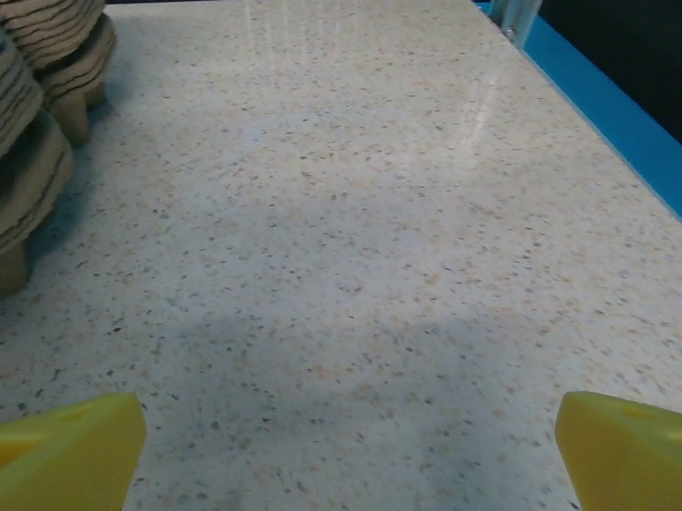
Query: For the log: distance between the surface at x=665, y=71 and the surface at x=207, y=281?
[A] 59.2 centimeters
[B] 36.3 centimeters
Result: [B] 36.3 centimeters
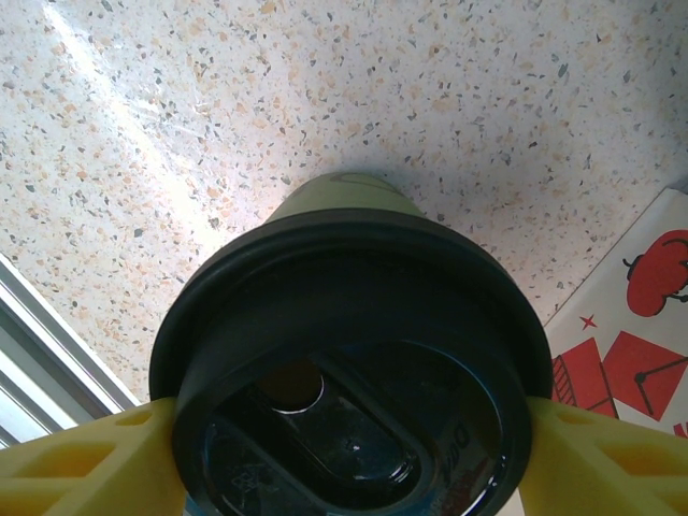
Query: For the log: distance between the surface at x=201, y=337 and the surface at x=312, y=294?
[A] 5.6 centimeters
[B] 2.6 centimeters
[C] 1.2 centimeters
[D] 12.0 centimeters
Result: [B] 2.6 centimeters
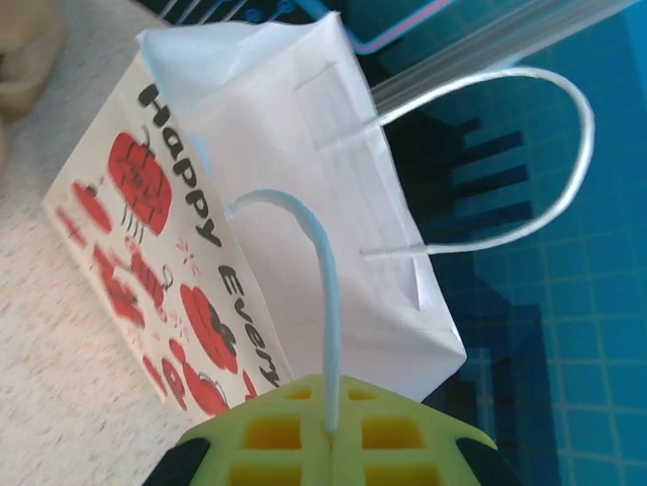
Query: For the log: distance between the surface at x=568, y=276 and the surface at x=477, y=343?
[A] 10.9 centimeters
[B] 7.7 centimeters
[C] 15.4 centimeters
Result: [A] 10.9 centimeters
